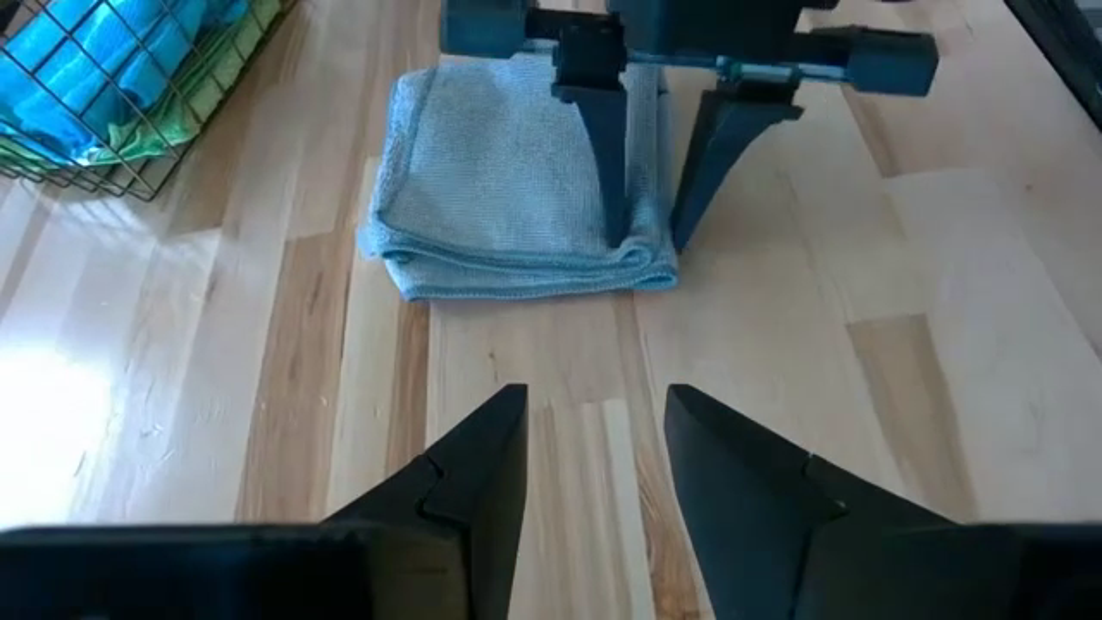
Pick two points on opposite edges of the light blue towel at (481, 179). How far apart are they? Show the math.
True size ≈ 14.8 cm
Edge pixels: (378, 184), (669, 171)
Size in pixels = sqrt((669 - 378)^2 + (184 - 171)^2) = 291 px
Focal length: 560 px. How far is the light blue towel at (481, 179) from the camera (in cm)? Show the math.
Distance = focal length * true size / size in pixels = 560 * 14.8 / 291 = 28.5 cm
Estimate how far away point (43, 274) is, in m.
0.334
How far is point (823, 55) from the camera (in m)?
0.206
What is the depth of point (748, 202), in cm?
26.5
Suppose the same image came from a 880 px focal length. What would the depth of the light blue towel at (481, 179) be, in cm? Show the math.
Distance = focal length * true size / size in pixels = 880 * 14.8 / 291 = 44.8 cm
